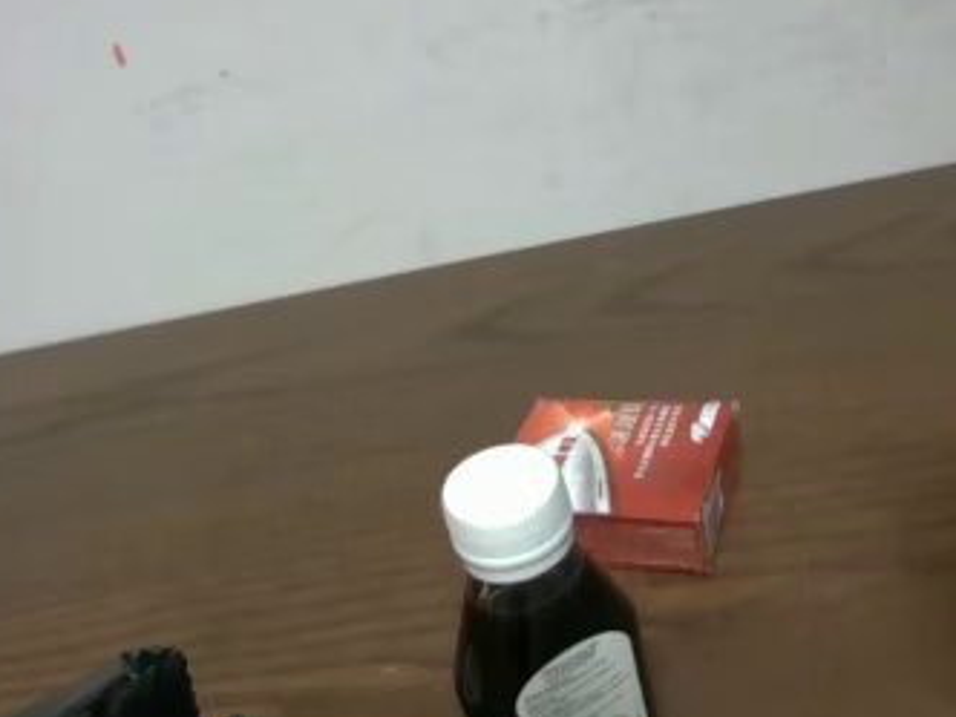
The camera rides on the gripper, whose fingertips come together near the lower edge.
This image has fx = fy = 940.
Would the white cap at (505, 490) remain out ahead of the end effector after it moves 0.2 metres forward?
No

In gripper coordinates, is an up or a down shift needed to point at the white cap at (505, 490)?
Down

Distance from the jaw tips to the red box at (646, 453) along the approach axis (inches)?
~9.0 inches

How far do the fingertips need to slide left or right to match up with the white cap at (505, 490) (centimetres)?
2.6 centimetres to the left

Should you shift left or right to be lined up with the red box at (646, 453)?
Right

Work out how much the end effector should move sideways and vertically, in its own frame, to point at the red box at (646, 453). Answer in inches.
0.4 inches to the right, then 4.5 inches down

